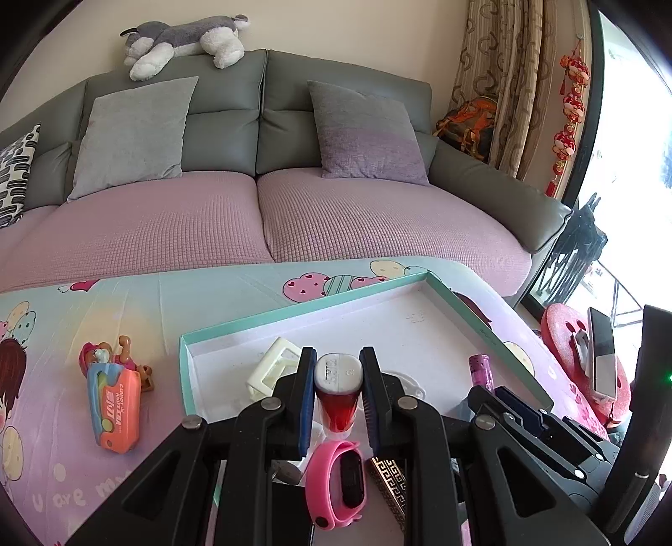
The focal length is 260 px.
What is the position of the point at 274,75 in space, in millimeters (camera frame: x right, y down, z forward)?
(-229, -805, 706)

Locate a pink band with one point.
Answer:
(338, 479)

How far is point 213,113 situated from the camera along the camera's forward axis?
0.666 m

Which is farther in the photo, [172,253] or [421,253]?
[421,253]

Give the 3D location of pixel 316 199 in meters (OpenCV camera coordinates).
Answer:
(-0.042, -0.199, 0.547)

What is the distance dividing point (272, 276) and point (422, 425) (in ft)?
0.917

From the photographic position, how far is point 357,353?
0.242m

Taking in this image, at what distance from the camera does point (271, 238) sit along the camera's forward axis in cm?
46.2

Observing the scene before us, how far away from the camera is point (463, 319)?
0.280 m

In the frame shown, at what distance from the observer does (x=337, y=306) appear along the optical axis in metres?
0.267

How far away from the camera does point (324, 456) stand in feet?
0.426

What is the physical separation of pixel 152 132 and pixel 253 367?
74.2cm

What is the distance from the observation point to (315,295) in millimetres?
299

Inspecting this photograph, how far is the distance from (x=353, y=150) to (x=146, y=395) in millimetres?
770

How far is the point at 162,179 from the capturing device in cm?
55.1

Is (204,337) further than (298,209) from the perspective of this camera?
No

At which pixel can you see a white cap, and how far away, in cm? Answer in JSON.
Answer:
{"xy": [339, 372], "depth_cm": 10.4}

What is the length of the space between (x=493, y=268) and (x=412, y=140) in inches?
21.55

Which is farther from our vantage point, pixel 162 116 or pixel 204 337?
pixel 162 116
